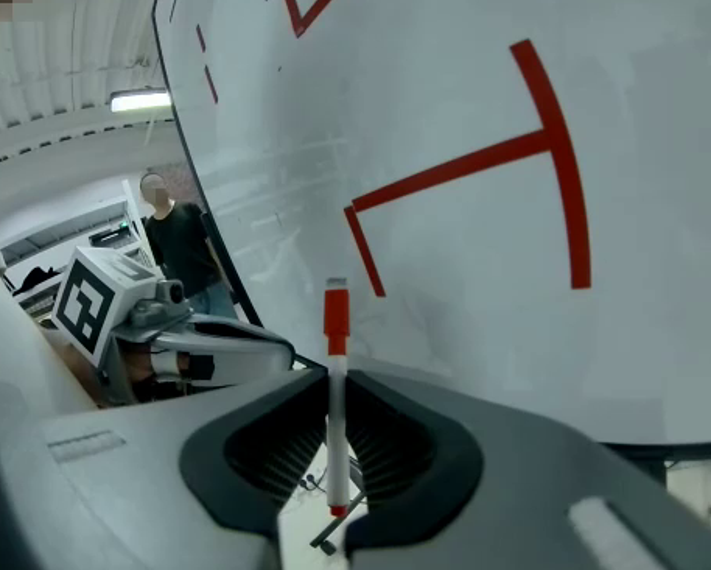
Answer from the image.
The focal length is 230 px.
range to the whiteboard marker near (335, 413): 115 mm
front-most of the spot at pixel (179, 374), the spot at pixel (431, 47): the spot at pixel (431, 47)
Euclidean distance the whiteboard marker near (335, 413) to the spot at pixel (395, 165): 146 mm
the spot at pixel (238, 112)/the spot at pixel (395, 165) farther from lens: the spot at pixel (238, 112)
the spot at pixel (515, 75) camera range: 70 mm
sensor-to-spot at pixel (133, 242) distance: 1703 mm
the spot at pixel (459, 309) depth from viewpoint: 158 mm
